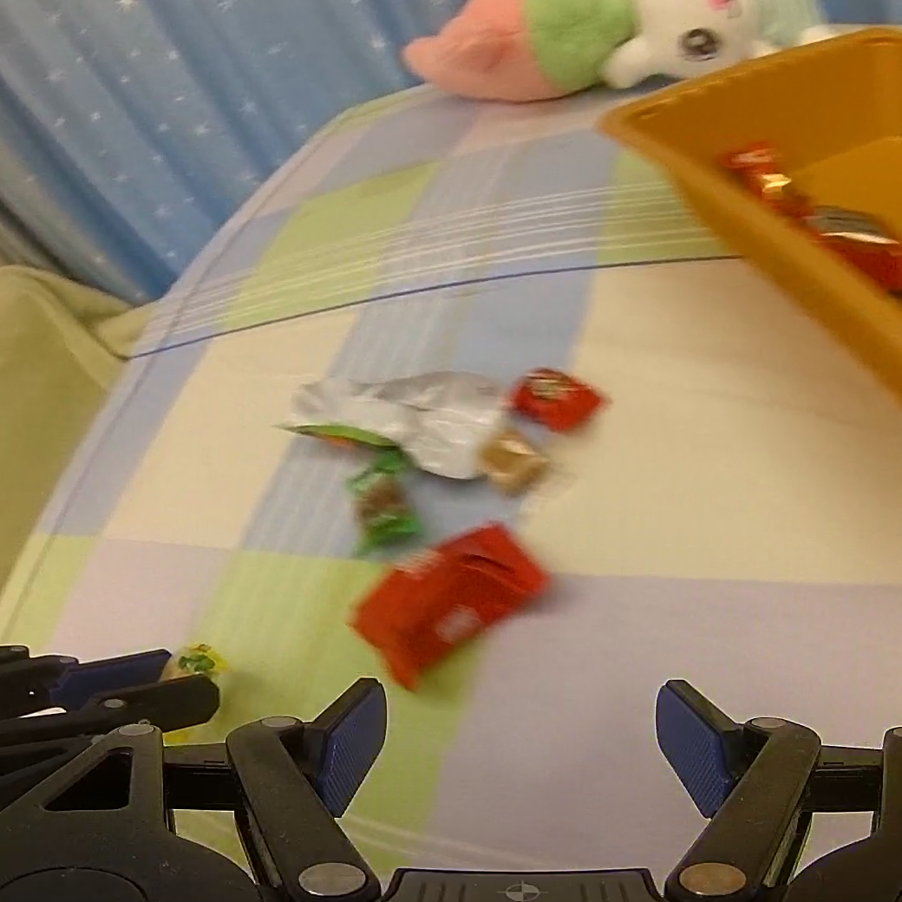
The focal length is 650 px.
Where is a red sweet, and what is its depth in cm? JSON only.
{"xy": [447, 592], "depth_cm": 21.7}
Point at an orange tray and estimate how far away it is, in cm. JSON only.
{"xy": [892, 126], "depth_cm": 28.3}
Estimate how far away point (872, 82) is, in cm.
26.8
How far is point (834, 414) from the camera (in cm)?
22.3
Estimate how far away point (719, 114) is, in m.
0.272
